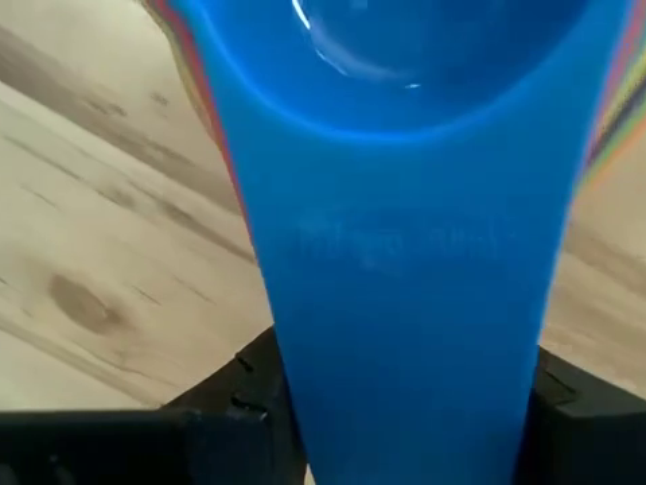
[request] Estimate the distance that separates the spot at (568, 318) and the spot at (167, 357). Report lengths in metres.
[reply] Approximately 0.146 metres.
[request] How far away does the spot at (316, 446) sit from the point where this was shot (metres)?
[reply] Approximately 0.076 metres.
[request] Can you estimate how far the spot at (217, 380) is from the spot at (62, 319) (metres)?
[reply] Best guess: 0.141 metres.
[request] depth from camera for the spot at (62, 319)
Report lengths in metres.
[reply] I'd estimate 0.177 metres.
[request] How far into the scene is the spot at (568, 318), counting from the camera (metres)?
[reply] The spot at (568, 318) sits about 0.137 metres away.
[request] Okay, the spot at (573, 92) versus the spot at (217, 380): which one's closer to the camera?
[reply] The nearer one is the spot at (573, 92).
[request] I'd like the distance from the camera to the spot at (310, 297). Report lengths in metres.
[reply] Its depth is about 0.061 metres.
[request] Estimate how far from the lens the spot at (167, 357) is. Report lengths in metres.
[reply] Around 0.173 metres.
